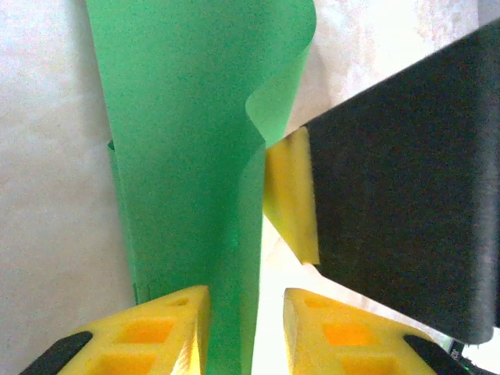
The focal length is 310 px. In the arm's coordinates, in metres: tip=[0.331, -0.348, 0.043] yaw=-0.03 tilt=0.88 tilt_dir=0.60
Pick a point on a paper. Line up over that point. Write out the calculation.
Paper: pixel (188, 117)
Where the gripper would land: (217, 291)
Error right in the image ≈ -0.010 m
Error up in the image ≈ 0.059 m
Image right, in the arm's axes = (cos(yaw), sin(yaw)) = (cos(-0.03), sin(-0.03)) = (1.000, -0.030)
Image up, in the arm's axes = (-sin(yaw), cos(yaw)) = (0.030, 1.000)
Move = error right · image right + error up · image up = -0.010 · (1.000, -0.030) + 0.059 · (0.030, 1.000) = (-0.008, 0.059) m
Goal = tip + move = (0.331, -0.348) + (-0.008, 0.059) = (0.323, -0.289) m
Distance to move = √((-0.008)² + 0.059²) = 0.060 m
Lined up to begin with (within 0.02 m)? 0.060 ≥ 0.02, so no
